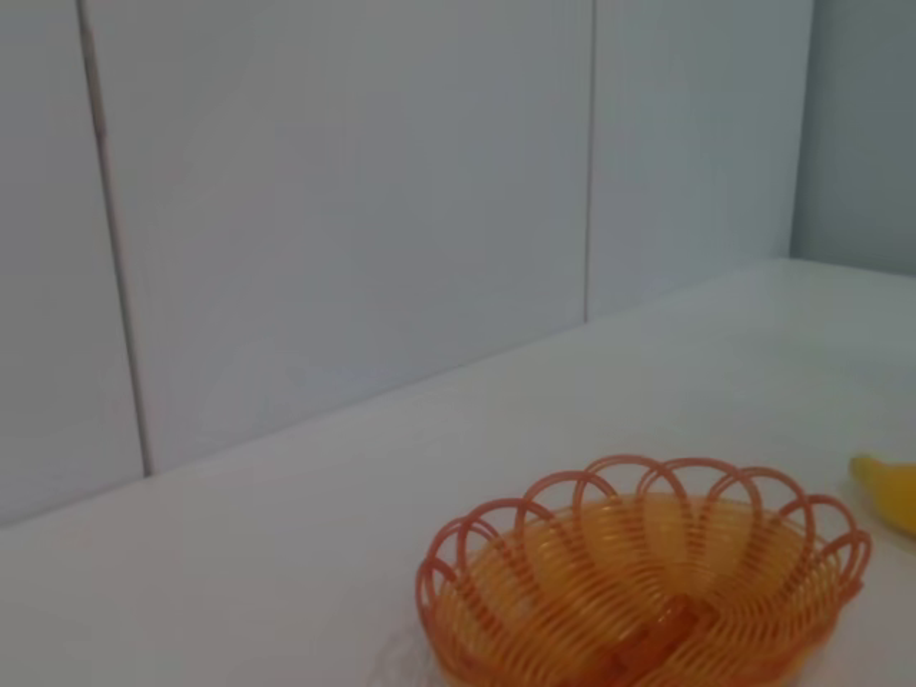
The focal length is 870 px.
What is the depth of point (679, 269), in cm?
81.5
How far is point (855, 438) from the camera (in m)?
0.505
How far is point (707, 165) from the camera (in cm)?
80.1
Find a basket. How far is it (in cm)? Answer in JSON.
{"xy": [644, 587], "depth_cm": 34.9}
